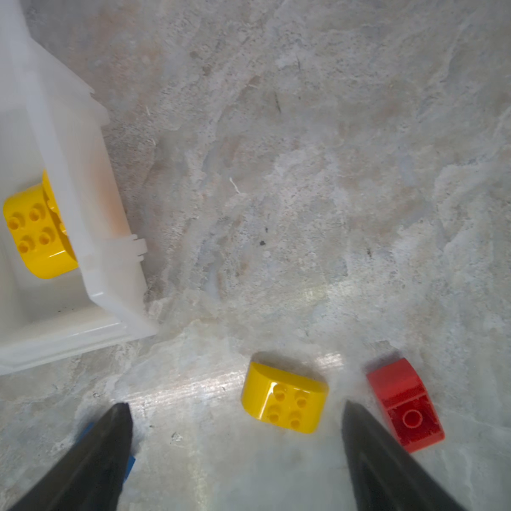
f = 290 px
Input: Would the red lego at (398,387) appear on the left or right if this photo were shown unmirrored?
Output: right
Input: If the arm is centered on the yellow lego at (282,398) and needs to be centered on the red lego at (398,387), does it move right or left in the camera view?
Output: right
